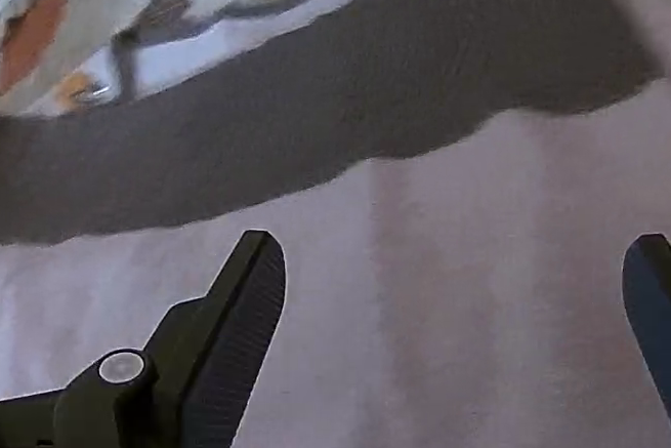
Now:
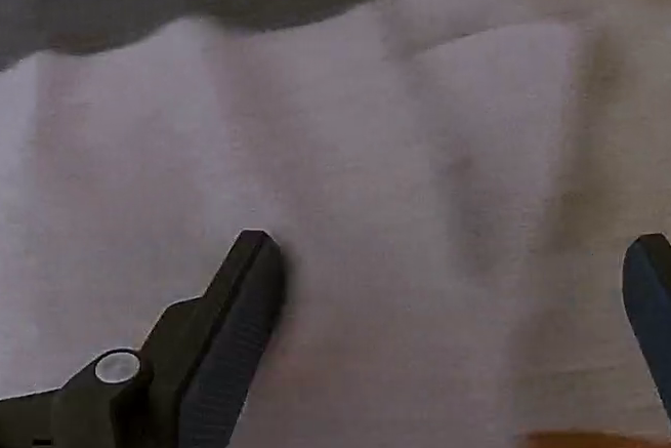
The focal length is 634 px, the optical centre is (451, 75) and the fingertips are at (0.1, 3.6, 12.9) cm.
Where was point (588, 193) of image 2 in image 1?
out of view
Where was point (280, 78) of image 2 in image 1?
[592, 156]
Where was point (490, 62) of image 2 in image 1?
out of view
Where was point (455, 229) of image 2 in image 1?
out of view
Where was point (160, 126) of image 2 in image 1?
[495, 211]
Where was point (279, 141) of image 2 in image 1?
[599, 210]
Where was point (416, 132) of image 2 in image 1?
out of view
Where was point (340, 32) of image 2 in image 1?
[641, 108]
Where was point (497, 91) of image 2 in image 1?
out of view
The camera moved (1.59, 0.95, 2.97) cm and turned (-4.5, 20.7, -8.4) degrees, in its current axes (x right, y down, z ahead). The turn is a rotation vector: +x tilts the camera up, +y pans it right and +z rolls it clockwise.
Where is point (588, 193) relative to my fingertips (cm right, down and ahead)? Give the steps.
Same point in image 1: out of view, so can't triangulate
Estimated depth ~ 16.3 cm
Right of the camera = (x - centre x) * depth / focal length = (588 - 451) * 16.3 / 634 = 3.5 cm
Down from the camera = (y - centre y) * depth / focal length = (193 - 75) * 16.3 / 634 = 3.0 cm
Offset = (right, down, depth) - fingertips = (3.5, 3.0, 16.3) - (0.1, 3.6, 12.9) = (3.4, -0.6, 3.4) cm
Would closing now pinch that exact spot? no
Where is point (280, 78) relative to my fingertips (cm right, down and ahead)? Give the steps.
Same point in image 1: (592, 156)
Lens distortion: too large to triangulate
Estimated depth ~ 15.4 cm
Right of the camera = (x - centre x) * depth / focal length = (280 - 451) * 15.4 / 634 = -4.2 cm
Down from the camera = (y - centre y) * depth / focal length = (78 - 75) * 15.4 / 634 = 0.1 cm
Offset = (right, down, depth) - fingertips = (-4.2, 0.1, 15.4) - (0.1, 3.6, 12.9) = (-4.3, -3.5, 2.5) cm
Would closing now pinch that exact spot? no
